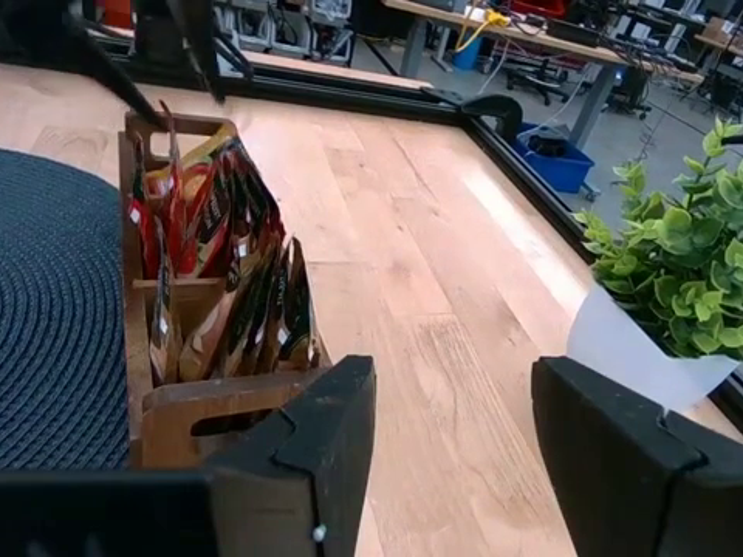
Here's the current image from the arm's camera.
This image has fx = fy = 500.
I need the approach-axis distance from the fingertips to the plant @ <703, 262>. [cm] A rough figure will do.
12 cm
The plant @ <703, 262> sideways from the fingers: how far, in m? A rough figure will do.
right by 0.13 m
